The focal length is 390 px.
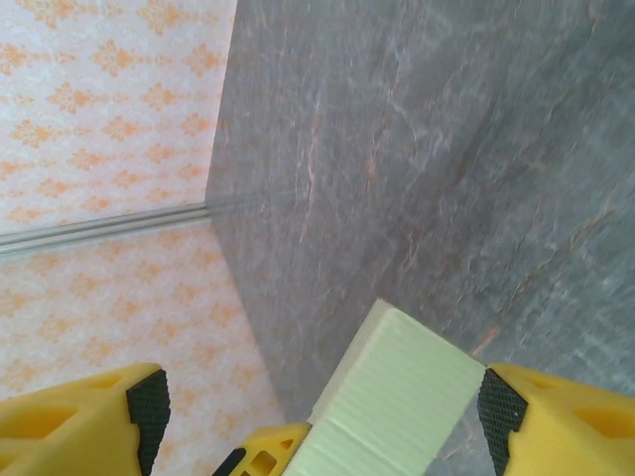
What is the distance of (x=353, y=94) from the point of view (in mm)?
350

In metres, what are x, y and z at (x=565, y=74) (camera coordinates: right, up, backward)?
(0.126, 0.083, -0.198)

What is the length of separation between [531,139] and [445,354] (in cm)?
14.8

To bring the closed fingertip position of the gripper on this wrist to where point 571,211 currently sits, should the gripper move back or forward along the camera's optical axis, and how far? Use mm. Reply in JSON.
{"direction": "forward", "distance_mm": 116}

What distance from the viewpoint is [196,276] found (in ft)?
2.897

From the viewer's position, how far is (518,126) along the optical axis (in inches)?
8.85

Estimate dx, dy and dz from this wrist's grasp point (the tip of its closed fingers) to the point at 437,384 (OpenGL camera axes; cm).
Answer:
(4.1, -1.8, -4.4)

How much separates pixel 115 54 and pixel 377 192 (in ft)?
1.432

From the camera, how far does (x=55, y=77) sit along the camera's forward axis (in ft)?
1.732

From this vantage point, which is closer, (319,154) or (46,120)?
(319,154)

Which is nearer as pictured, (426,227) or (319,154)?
(426,227)

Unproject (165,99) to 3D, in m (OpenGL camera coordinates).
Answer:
(-0.256, 0.221, -0.632)

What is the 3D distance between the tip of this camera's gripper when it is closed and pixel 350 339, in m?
0.365

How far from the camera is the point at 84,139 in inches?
25.11

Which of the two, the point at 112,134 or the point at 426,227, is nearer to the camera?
the point at 426,227

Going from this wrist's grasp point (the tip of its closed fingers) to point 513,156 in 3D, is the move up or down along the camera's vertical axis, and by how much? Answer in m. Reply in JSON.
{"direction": "up", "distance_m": 0.082}

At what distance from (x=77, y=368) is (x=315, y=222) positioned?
0.581 meters

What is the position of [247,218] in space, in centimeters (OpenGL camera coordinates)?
(-12.7, 2.8, -66.7)

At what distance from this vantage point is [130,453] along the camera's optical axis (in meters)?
0.077

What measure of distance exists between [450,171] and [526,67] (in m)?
0.080

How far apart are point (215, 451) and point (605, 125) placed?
78.5 cm

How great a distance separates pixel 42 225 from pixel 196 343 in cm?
39.6

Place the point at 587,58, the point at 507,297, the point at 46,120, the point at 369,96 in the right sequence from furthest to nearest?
the point at 46,120
the point at 369,96
the point at 507,297
the point at 587,58

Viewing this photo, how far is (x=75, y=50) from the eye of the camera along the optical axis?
50.5 centimetres

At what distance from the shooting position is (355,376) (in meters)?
0.139

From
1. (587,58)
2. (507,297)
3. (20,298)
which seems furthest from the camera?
(20,298)

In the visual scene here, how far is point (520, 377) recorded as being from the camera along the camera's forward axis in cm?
8.0
